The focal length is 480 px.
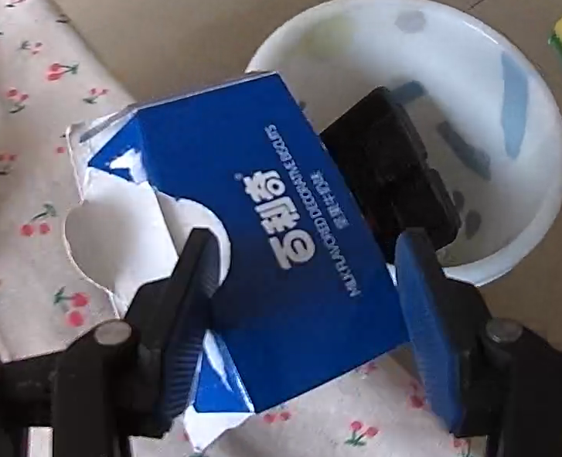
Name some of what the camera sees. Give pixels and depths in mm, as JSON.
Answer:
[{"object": "white basin", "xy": [535, 132], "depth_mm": 253}, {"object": "torn blue biscuit box", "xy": [264, 194], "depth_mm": 118}]

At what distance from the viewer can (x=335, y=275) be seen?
114 mm

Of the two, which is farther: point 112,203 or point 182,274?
point 112,203

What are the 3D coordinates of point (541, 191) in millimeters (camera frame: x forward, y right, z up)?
(232, 142, 15)

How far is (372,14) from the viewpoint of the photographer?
0.274 meters

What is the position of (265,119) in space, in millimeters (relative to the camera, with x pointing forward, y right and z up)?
(125, -4, 29)

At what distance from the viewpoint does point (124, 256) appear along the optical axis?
12.6cm

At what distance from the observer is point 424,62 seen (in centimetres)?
30.7

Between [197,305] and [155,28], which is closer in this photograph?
[197,305]

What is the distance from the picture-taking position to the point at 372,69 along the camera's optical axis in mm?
319

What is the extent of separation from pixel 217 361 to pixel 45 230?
0.122m

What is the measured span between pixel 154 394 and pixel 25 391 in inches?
0.97

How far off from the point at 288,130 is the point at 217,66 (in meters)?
0.530

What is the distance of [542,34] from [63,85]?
31.21 inches

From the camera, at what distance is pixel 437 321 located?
0.272ft

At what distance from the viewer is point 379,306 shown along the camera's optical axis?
4.48 inches

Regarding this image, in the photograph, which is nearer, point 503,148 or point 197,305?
point 197,305

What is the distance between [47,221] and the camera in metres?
0.192
